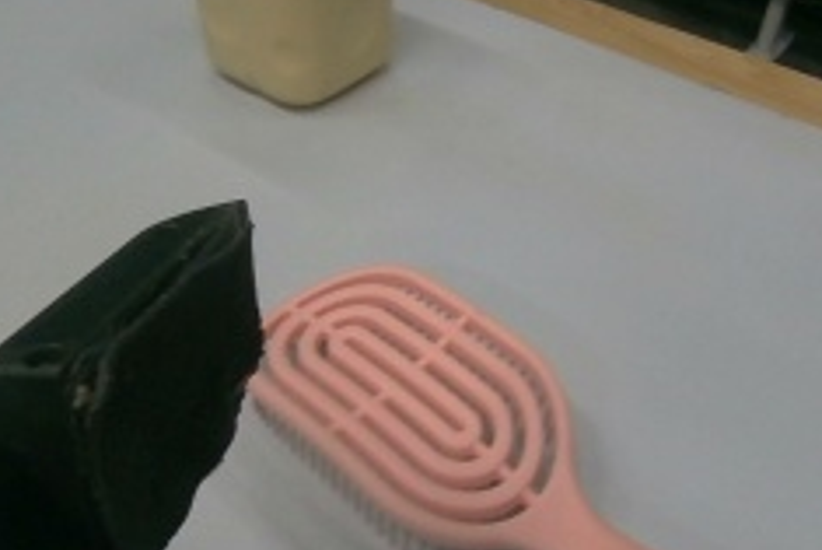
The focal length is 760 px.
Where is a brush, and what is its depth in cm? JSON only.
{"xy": [400, 383], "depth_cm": 24.5}
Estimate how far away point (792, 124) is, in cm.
43.7
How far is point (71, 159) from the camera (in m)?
0.361
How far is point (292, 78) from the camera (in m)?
0.387
